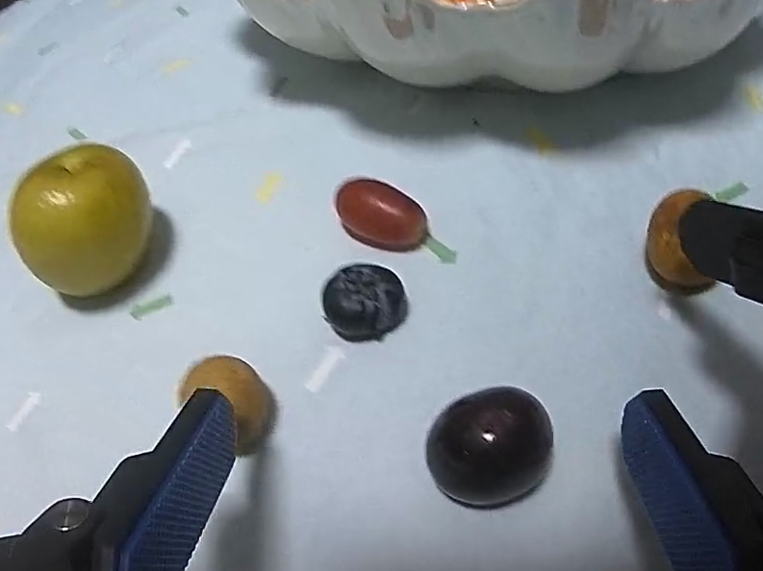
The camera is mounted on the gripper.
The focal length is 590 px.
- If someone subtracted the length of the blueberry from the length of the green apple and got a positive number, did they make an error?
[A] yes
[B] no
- B
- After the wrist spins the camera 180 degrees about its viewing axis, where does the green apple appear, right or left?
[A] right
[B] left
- A
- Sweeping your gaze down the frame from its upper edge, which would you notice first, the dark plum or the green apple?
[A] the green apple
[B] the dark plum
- A
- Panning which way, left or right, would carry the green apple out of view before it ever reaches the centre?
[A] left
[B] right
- B
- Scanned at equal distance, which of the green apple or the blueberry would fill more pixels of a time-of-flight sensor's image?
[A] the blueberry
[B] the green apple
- B
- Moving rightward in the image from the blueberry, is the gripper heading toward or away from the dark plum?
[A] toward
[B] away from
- A
